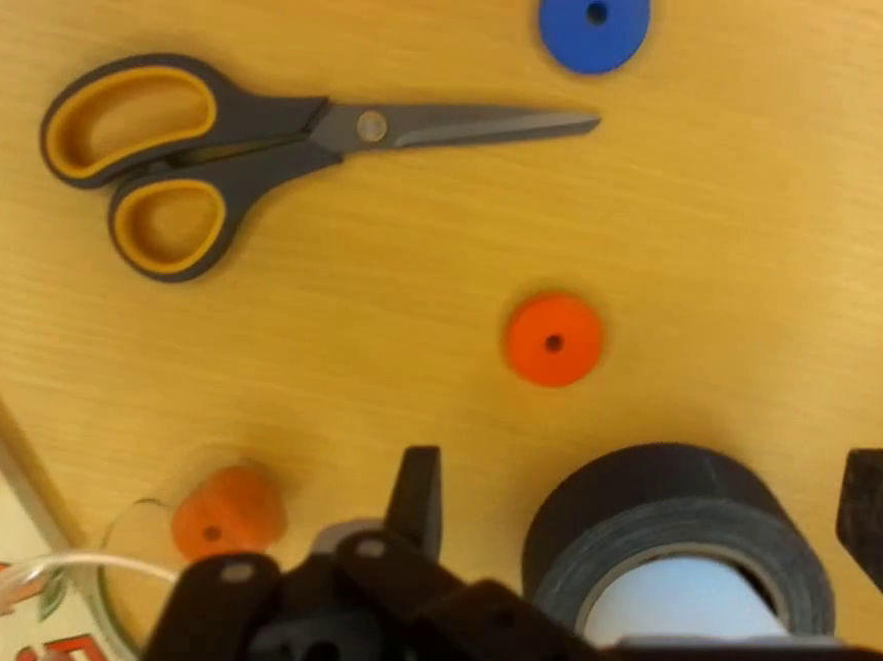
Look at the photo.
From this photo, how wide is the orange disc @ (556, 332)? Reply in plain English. The width of the orange disc @ (556, 332) is 3.7 cm.
